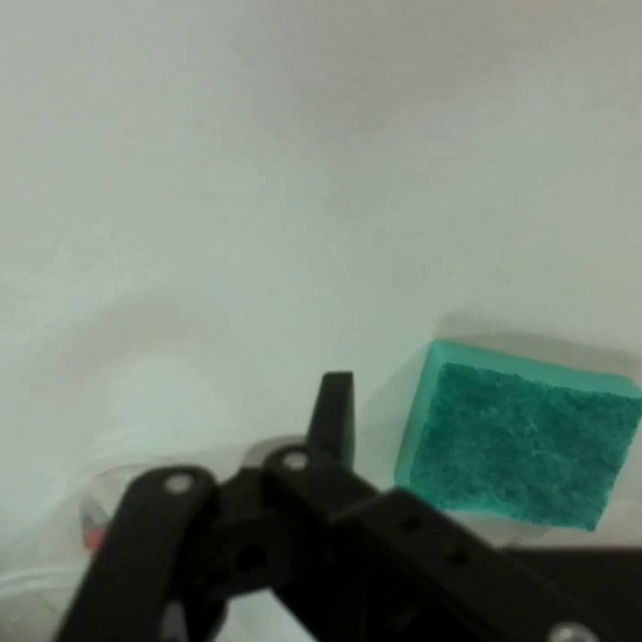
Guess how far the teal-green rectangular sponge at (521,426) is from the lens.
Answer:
9.2 inches.
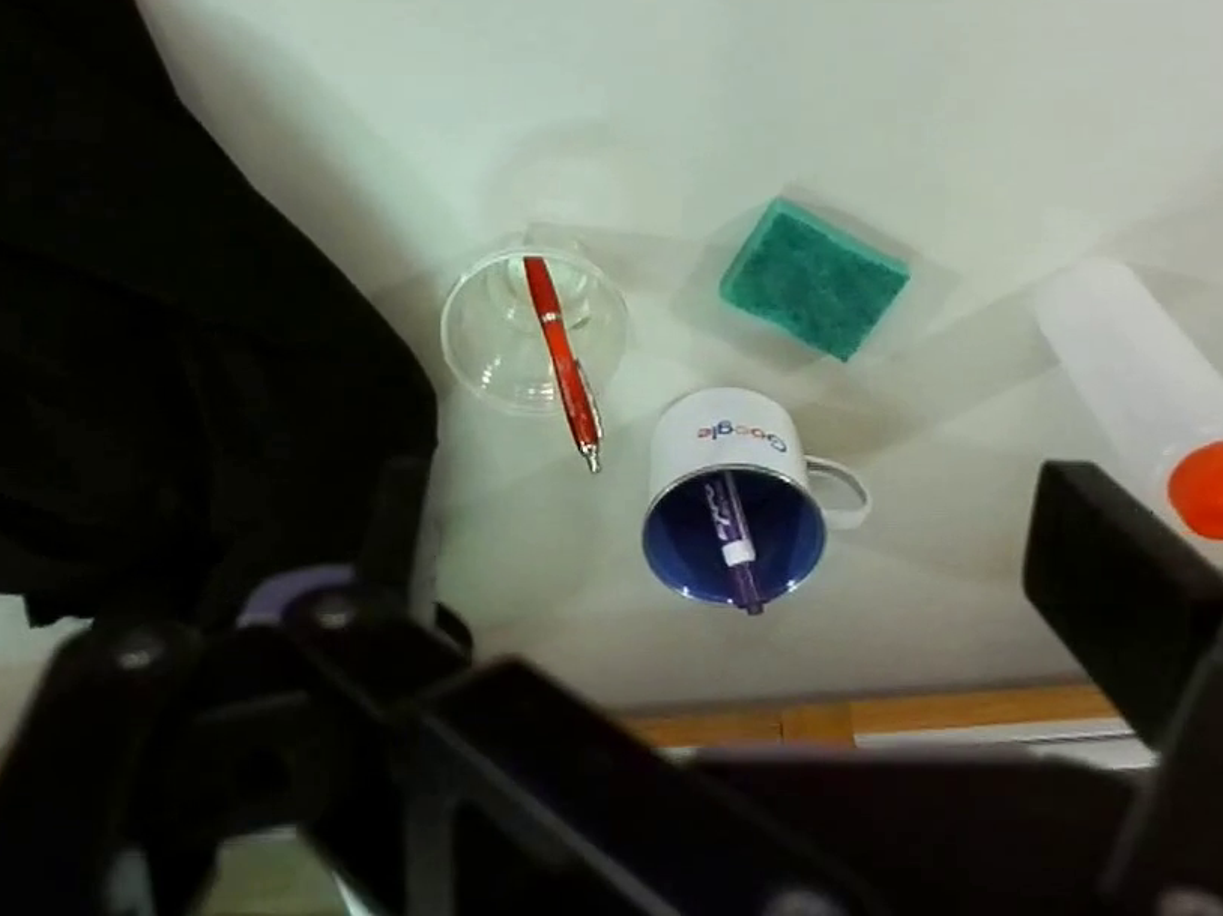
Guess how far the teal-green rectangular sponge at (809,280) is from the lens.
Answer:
22.8 inches.
